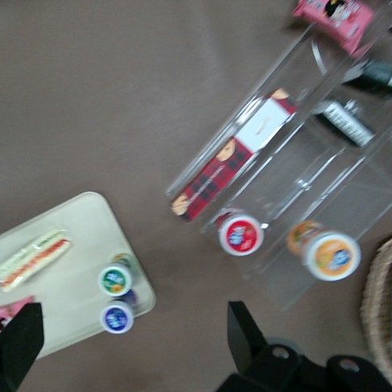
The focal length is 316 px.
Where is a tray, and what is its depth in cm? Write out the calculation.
Location: (69, 237)
Endpoints: (21, 225), (79, 340)
Apparent size = √((79 − 21)² + (340 − 225)²) = 129 px
Actual size ≈ 26.6 cm
Depth = focal length × actual size / apparent size = 316 × 26.6 / 129 = 65.2 cm
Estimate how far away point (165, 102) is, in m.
0.575
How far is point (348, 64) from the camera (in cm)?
52.6
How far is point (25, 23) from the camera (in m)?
0.583
